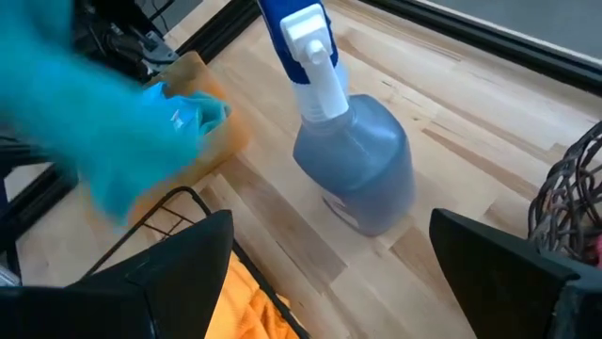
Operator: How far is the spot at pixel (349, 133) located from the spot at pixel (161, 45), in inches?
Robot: 22.2 inches.
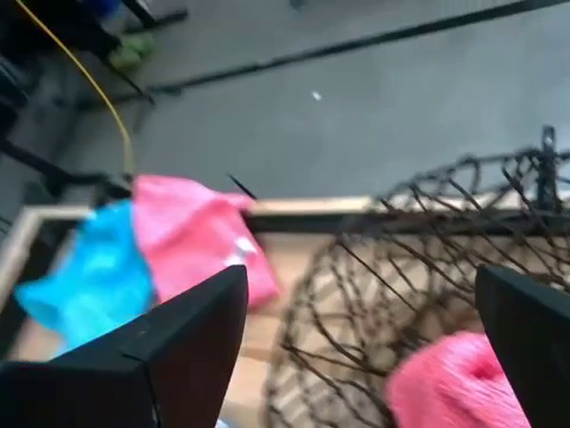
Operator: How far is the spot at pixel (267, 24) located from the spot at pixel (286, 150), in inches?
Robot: 40.3 inches.
